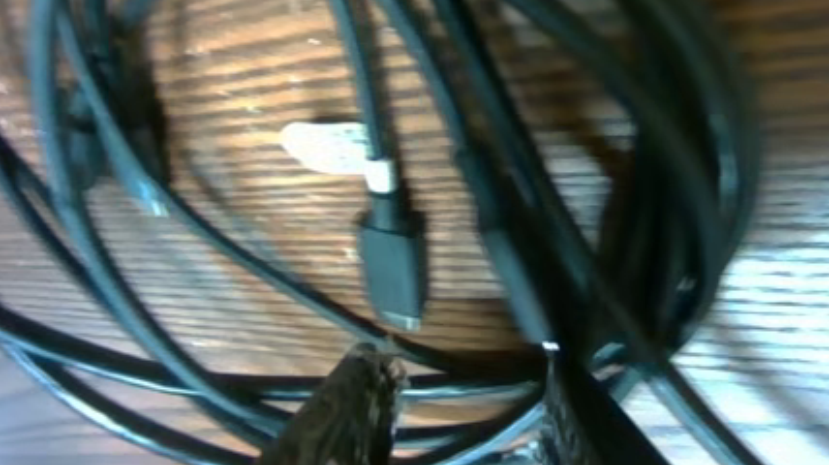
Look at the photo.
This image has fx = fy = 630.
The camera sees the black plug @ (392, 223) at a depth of 0.11 m.
